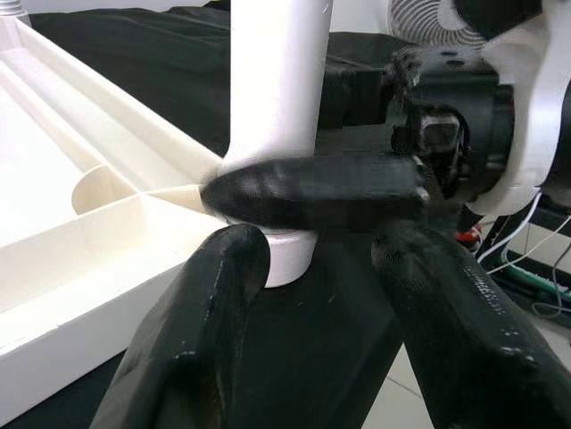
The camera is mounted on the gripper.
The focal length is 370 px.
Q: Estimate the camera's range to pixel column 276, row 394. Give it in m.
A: 0.150 metres
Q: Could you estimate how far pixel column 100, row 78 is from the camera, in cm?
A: 28.0 centimetres
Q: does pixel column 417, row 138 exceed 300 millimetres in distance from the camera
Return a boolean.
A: False
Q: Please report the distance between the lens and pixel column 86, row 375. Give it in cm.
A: 13.9 centimetres
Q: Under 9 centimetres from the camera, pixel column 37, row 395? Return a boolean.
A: False
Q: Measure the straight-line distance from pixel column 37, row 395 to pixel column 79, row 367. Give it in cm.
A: 1.4 centimetres
